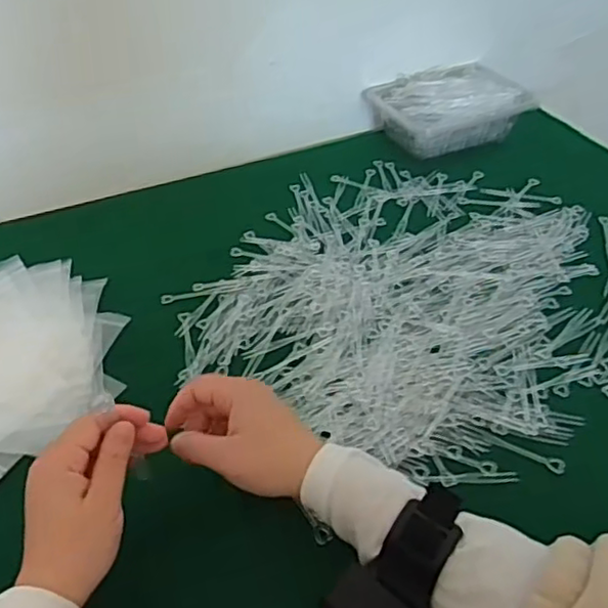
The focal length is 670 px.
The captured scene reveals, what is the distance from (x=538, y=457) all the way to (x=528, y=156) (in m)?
0.415

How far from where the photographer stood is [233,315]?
24.09 inches

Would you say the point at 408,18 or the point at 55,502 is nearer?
the point at 55,502

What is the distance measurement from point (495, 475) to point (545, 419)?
0.072 m

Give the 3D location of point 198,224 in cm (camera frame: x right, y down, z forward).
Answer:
(-11.5, -8.6, 70.8)

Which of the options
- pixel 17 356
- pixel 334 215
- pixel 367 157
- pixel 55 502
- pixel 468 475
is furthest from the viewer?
pixel 367 157

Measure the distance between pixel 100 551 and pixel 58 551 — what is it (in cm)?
2.5

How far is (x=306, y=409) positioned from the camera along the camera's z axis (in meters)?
0.530

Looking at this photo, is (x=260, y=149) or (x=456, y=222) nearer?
(x=456, y=222)

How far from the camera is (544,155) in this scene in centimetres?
78.7

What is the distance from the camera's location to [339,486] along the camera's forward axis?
41.5cm

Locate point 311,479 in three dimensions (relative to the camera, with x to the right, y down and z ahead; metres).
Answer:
(0.004, 0.109, 0.421)

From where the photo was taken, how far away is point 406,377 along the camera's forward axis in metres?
0.551

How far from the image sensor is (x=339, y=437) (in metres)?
0.509

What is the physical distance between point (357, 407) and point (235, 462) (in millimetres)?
130

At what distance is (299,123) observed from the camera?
82.1 cm

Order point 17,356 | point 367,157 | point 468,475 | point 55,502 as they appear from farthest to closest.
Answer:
point 367,157 > point 17,356 > point 468,475 > point 55,502

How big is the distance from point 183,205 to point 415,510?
0.457 m

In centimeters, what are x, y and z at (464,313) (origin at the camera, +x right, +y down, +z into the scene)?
(14.2, 0.8, 61.0)

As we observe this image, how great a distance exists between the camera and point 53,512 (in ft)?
1.253

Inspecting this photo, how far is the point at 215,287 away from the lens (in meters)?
0.639

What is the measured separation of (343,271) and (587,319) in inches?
8.68

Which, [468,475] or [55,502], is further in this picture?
[468,475]
